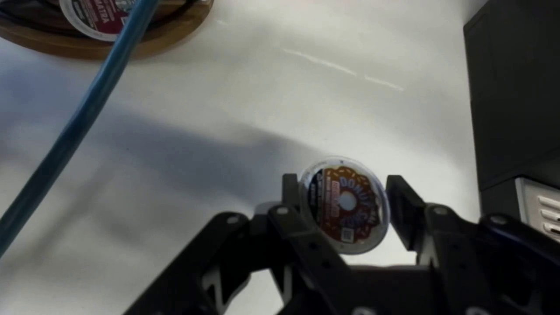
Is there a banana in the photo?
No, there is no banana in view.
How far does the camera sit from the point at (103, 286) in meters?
0.179 m.
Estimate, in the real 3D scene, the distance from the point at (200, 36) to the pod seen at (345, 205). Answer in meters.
0.198 m.
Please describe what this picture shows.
A black gripper is around a coffee pod with a brown and orange lid over a white surface, with a blue tube and part of a wooden item holding another pod at the left.
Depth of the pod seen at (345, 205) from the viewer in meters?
0.160 m.
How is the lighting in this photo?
Dim, with soft shadows
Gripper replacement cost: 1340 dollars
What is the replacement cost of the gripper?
1340 dollars
